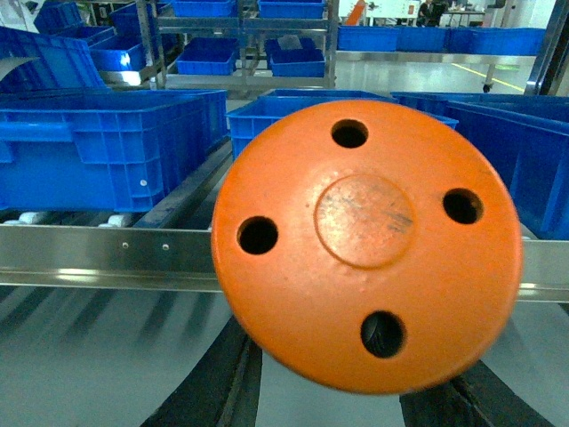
Query: Guess how far the orange cap located at 364,245 is from the lens. Report lengths in centimeters. A rough figure will do. Say it as you would aloud.
Result: Seven centimetres
Query: How do the spot at pixel 264,311 and the spot at pixel 29,218 compare, which is closer to the camera?
Result: The spot at pixel 264,311
Query: is the camera less than 3 centimetres away from the spot at pixel 462,359
Result: Nope
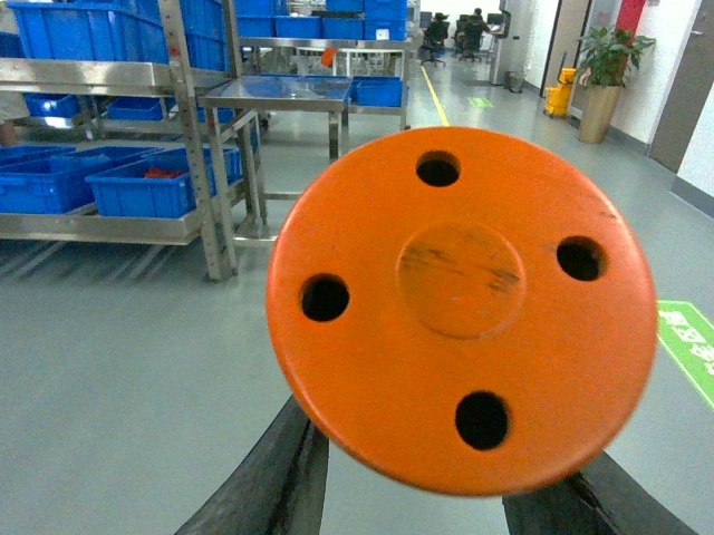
Query: Guess how far the orange cap located at 461,310 is from the lens. Report lengths in centimeters. A rough figure will do. Say it as you would aloud.
Result: Eight centimetres
Query: How do the spot at pixel 387,323 and the spot at pixel 210,109 compare, which is closer to the camera?
Result: The spot at pixel 387,323
Query: is the camera less than 400 centimetres away from the spot at pixel 179,26
Result: Yep
